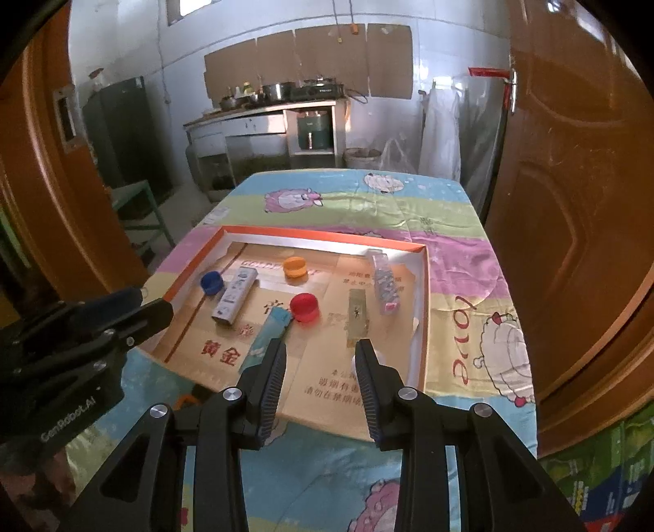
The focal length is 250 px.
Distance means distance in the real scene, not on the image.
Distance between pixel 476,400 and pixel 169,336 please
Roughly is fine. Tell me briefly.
Roughly 34 cm in a straight line.
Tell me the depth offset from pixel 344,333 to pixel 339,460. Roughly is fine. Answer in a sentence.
My estimate is -9 cm.
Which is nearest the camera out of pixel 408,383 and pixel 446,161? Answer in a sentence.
Pixel 408,383 is nearer the lens.
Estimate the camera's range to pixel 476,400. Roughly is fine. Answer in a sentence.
It's 18 cm away.
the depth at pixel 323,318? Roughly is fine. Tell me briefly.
26 cm from the camera.
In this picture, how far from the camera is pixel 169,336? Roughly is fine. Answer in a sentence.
The depth is 26 cm.
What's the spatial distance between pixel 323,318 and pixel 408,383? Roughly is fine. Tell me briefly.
11 cm or so.
